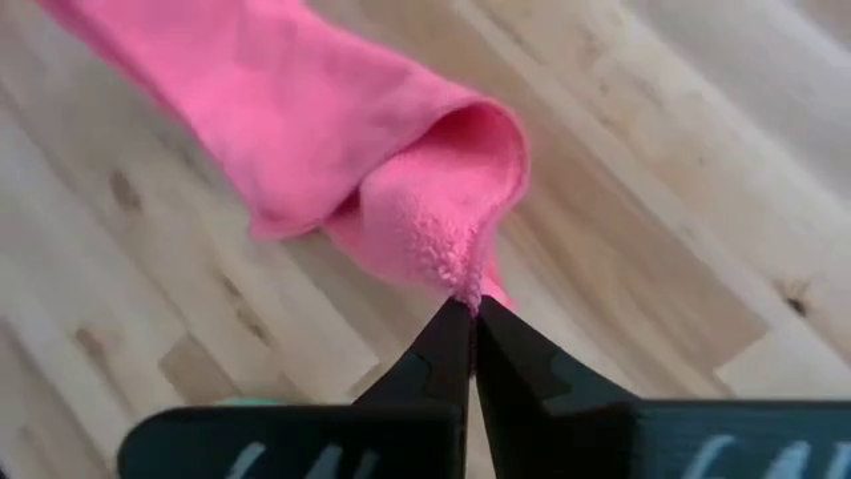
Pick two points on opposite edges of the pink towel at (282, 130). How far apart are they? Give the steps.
Actual span ≈ 10.3 cm
Edge pixels: (246, 202), (335, 29)
Span in pixels = sqrt((335 - 246)^2 + (202 - 29)^2) = 195 px
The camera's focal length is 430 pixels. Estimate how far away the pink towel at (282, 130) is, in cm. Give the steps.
Depth = focal length * actual span / span in pixels = 430 * 10.3 / 195 = 22.7 cm
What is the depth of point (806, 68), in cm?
19.2
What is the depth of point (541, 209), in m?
0.225
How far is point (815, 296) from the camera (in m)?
0.196
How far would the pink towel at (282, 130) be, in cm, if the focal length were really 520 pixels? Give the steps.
Depth = focal length * actual span / span in pixels = 520 * 10.3 / 195 = 27.5 cm
